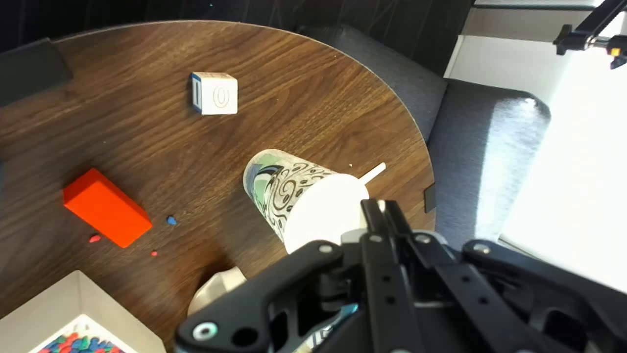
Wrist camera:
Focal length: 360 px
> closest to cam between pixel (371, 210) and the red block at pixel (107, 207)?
pixel (371, 210)
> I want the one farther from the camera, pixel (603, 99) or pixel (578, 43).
pixel (603, 99)
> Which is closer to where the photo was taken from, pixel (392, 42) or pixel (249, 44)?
pixel (249, 44)
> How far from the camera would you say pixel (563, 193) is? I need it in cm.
157.9
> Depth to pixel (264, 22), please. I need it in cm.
133.1
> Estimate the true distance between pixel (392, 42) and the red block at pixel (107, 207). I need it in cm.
167.3
